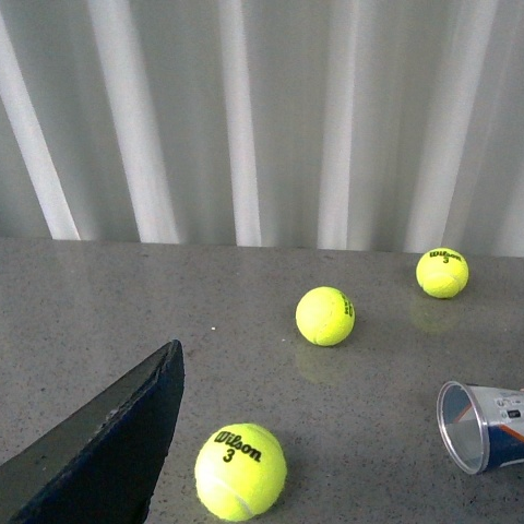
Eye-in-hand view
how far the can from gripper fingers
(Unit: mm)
273mm

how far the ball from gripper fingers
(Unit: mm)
246mm

